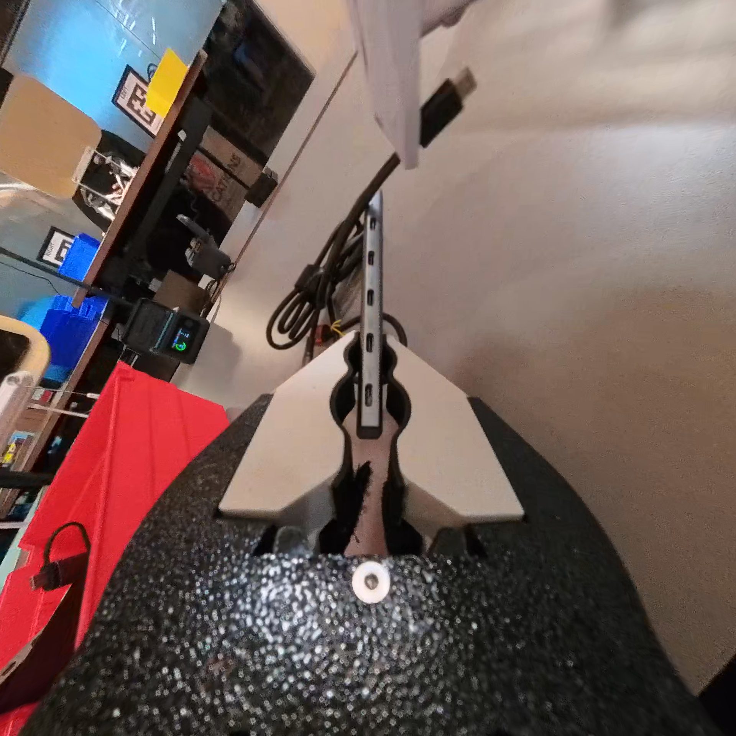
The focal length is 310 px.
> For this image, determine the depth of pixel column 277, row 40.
3.059 m
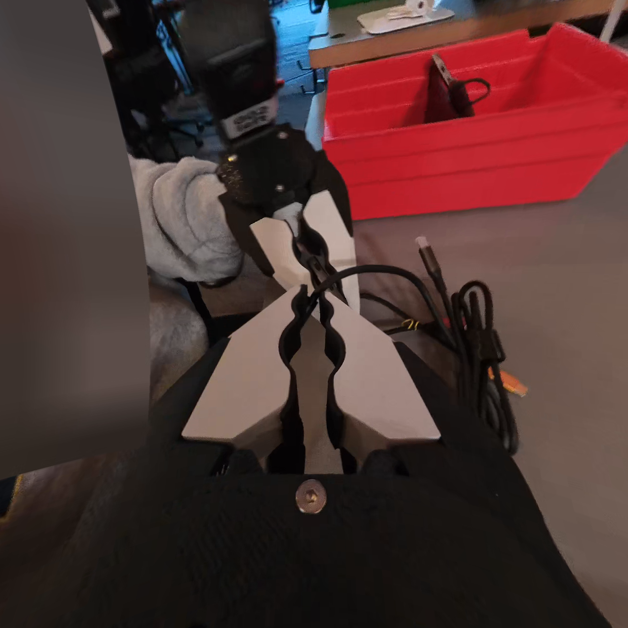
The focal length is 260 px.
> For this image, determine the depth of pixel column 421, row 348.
0.227 m
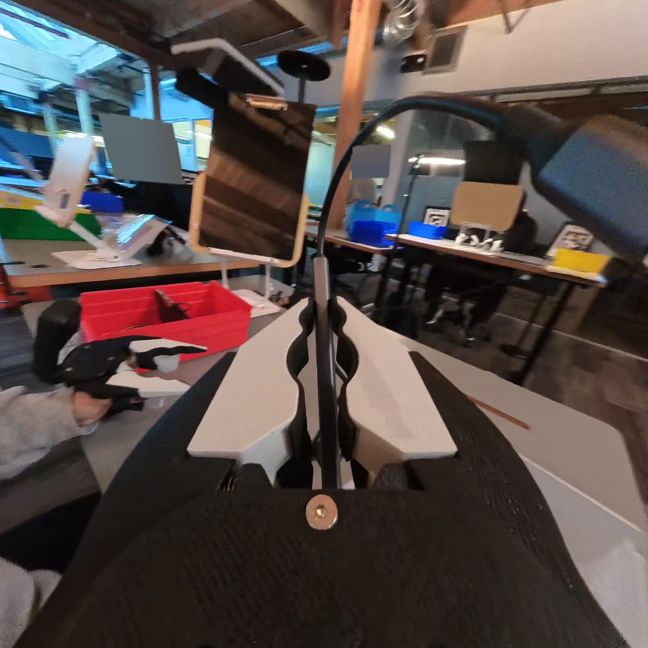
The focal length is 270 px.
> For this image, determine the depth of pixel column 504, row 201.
1.480 m
